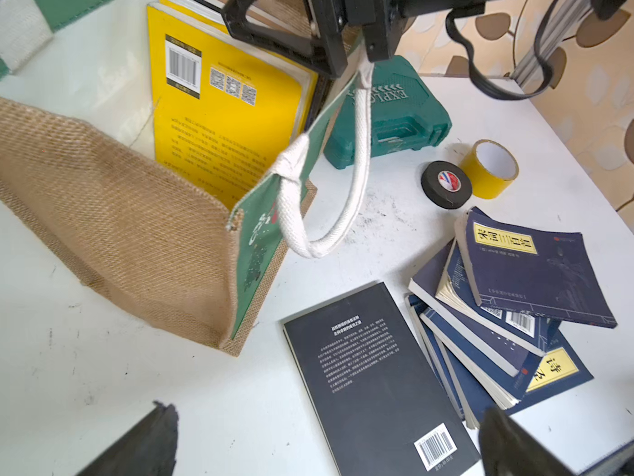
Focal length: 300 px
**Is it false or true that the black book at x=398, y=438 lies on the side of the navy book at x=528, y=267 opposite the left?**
false

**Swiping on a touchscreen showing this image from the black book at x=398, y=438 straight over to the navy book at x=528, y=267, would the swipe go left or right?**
right

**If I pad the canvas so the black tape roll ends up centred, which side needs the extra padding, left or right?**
right

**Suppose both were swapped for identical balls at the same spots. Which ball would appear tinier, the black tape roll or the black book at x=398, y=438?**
the black tape roll

